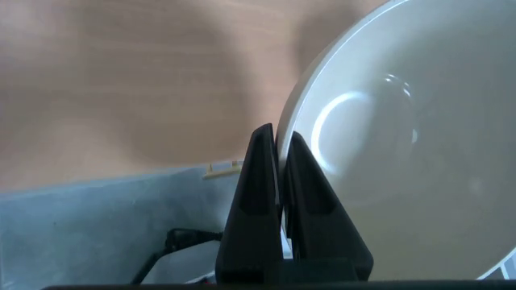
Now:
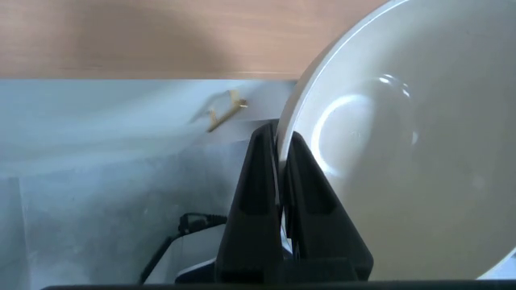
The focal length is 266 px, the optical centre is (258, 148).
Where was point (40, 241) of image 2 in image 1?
[15, 265]
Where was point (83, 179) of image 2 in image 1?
[65, 197]
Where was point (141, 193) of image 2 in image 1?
[127, 212]
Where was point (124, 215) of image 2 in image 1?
[108, 235]
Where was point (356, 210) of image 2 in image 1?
out of view
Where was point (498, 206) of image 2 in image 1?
out of view
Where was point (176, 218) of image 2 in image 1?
[162, 235]
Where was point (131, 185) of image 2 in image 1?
[116, 203]
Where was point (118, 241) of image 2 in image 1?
[101, 262]
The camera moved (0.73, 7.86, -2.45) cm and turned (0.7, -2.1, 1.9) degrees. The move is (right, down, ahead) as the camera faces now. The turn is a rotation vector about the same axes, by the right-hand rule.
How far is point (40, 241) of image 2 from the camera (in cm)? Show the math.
In image 1: (15, 265)
Lens distortion: small
Without the rotation = (15, 265) rotated by (-0.7, 2.1, -1.9) degrees = (35, 273)
Shift in y = 273 − 241 = 32 px
Pixels from centre = 273 − 148 = 125 px
Depth = (focal length × move down − pixels from centre × move ahead) ÷ shift = (266 × 7.86 − 125 × (-2.45)) ÷ 32 = (2090.76 − (-306.25)) ÷ 32 = 2397.01 ÷ 32 = 74.9 cm
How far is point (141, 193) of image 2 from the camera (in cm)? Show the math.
In image 1: (127, 212)
Lens distortion: small
Without the rotation = (127, 212) rotated by (-0.7, 2.1, -1.9) degrees = (141, 218)
Shift in y = 218 − 193 = 25 px
Pixels from centre = 218 − 148 = 70 px
Depth = (focal length × move down − pixels from centre × move ahead) ÷ shift = (266 × 7.86 − 70 × (-2.45)) ÷ 25 = (2090.76 − (-171.5)) ÷ 25 = 2262.26 ÷ 25 = 90.5 cm
